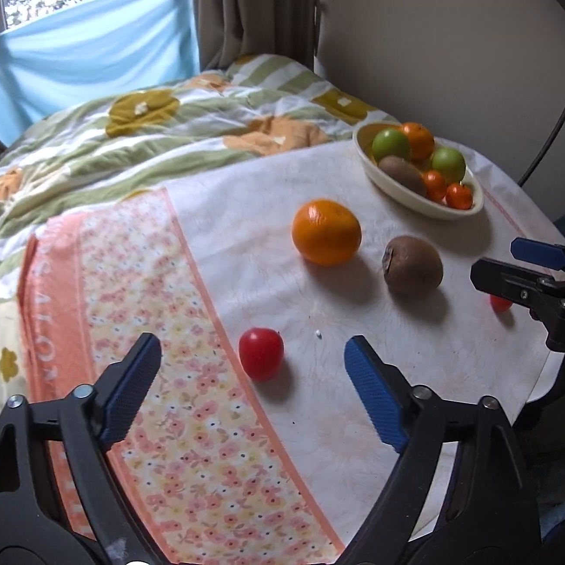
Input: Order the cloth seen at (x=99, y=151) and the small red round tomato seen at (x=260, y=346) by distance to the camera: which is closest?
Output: The small red round tomato
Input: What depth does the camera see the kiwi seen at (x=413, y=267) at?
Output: 180 mm
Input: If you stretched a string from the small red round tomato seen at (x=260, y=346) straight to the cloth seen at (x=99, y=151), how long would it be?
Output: 723 mm
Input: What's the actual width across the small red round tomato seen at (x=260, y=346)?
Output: 29 mm
